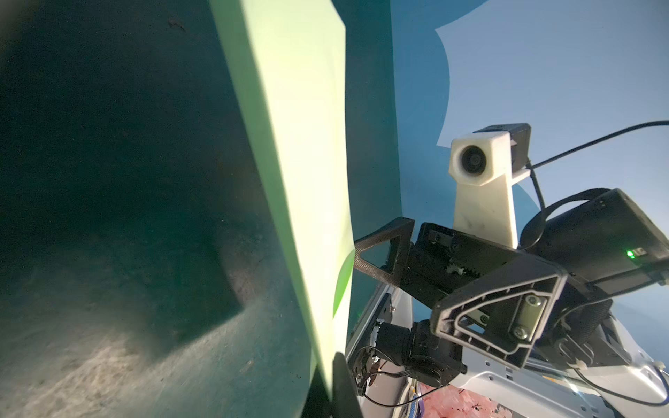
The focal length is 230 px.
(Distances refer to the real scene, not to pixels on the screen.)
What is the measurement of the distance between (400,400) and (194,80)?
692mm

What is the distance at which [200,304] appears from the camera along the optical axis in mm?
165

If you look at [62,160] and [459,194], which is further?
[459,194]

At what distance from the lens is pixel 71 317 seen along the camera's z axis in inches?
4.42

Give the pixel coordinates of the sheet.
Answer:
(296,144)

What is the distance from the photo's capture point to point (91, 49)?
0.113m

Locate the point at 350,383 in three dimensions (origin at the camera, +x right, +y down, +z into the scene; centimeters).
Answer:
(0.6, 4.8, 7.5)

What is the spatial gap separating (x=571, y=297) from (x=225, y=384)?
295 millimetres

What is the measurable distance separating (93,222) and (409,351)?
424 mm

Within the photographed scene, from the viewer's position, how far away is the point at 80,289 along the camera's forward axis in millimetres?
114

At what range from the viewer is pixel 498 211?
173 millimetres

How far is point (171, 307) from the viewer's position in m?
0.149

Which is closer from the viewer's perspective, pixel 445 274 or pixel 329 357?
pixel 329 357

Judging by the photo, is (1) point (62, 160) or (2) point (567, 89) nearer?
(1) point (62, 160)

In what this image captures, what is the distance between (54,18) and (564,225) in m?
0.350

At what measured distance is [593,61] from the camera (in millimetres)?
348

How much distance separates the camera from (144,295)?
0.137 m

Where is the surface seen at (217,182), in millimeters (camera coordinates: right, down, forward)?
(-83, -27, 171)
